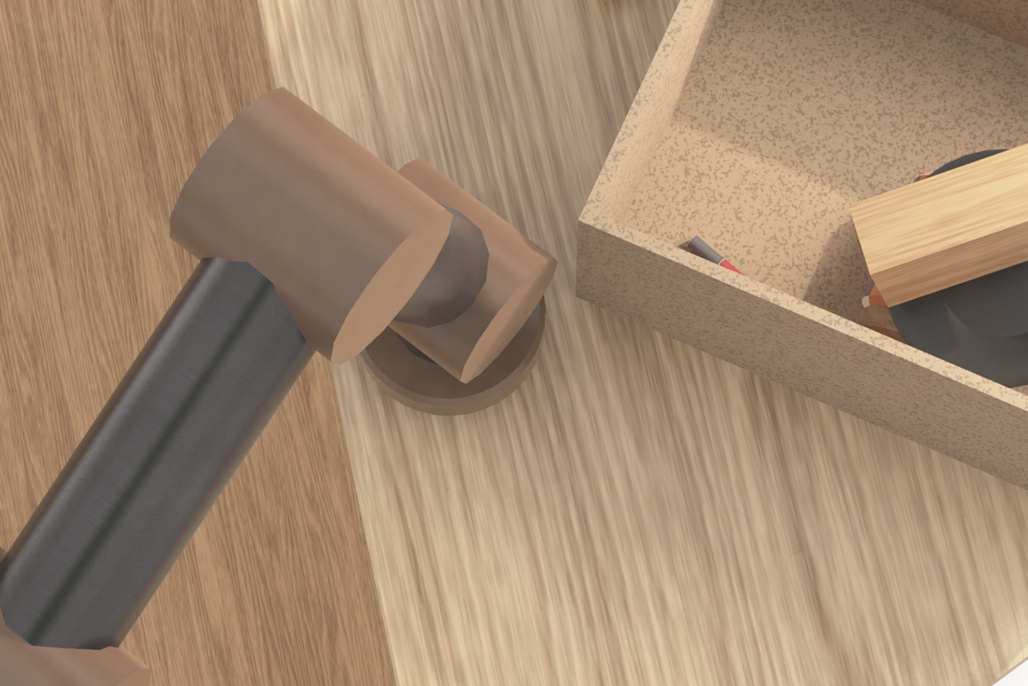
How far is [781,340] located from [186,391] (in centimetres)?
49.7

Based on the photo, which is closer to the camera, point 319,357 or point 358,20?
point 358,20

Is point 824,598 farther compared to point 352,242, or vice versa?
point 824,598

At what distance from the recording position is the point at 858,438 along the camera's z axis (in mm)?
1819

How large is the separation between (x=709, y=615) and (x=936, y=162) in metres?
0.35

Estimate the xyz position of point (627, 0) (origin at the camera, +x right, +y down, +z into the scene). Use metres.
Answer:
(0.080, -0.240, 1.903)

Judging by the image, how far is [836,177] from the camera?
1864 millimetres

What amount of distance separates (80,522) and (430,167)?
1.409 ft

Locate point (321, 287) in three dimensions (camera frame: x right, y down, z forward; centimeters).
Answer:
(-9.6, -2.8, 134.9)

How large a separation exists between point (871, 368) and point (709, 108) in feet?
0.87

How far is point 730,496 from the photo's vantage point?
180.9 centimetres

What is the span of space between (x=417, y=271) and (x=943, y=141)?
58.1cm

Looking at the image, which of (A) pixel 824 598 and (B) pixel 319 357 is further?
(B) pixel 319 357

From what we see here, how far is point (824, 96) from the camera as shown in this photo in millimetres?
1879

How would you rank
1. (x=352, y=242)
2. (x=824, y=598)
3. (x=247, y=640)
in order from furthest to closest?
(x=247, y=640)
(x=824, y=598)
(x=352, y=242)

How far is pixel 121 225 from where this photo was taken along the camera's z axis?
258.8cm

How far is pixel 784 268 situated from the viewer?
1847 millimetres

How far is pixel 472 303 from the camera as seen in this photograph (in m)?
1.66

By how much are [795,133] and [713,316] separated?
18.9 cm

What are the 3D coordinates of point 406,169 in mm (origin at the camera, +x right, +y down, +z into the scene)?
(-67, -109, 1697)

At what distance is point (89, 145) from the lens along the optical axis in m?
2.61

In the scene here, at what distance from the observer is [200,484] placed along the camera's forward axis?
138.2cm

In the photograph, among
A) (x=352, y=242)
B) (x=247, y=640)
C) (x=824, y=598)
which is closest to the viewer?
(x=352, y=242)
